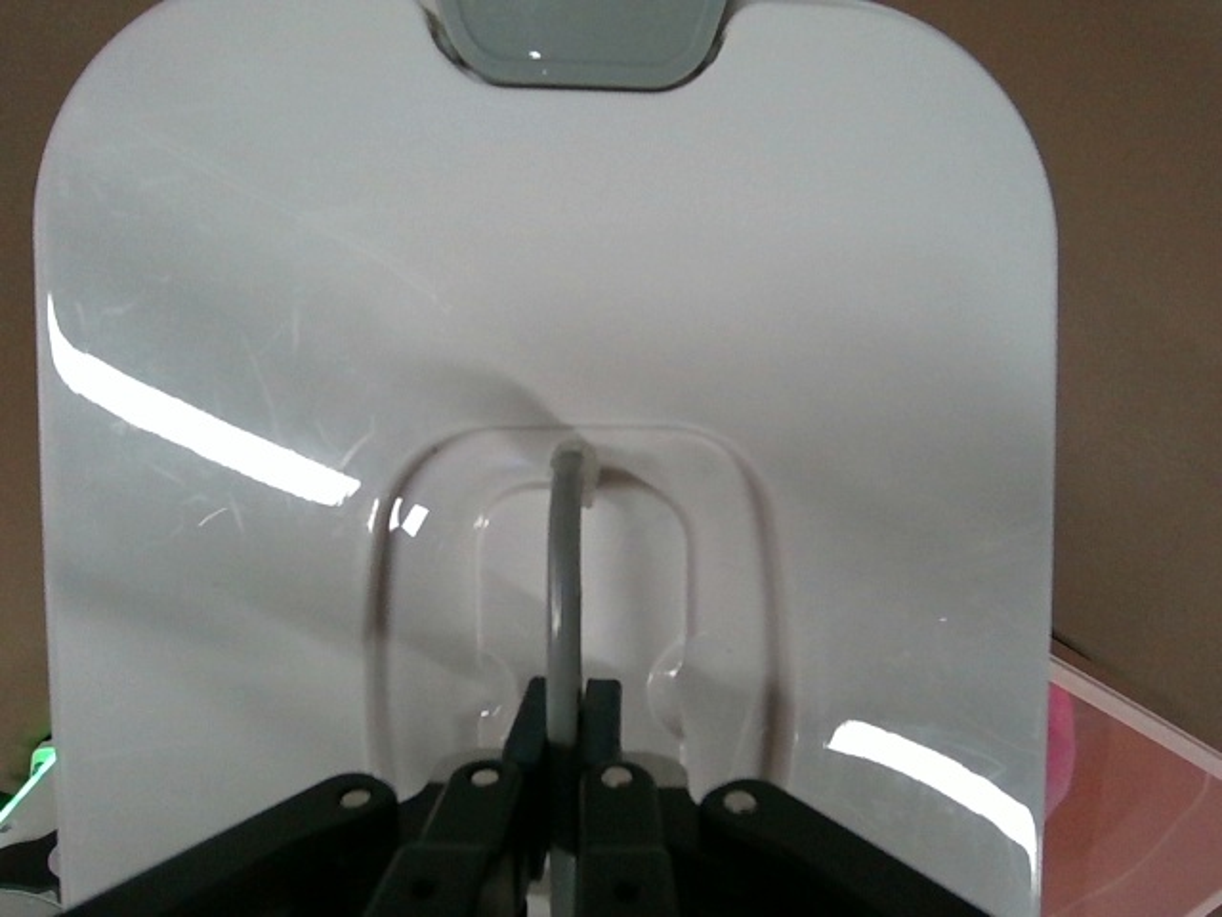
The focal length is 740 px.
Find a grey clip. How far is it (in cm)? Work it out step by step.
Pixel: (583, 46)
Opposite edges: (442, 45), (716, 45)
Size in pixels = 716 - 442 = 274 px
Real size ≈ 5.8 cm
Distance from the camera = focal length × real size / size in pixels = 740 × 5.8 / 274 = 15.7 cm
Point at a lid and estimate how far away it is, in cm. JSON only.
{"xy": [384, 287], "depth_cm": 16.1}
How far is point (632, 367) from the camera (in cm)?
16.5
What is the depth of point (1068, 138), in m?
0.46
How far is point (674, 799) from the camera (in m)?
0.12
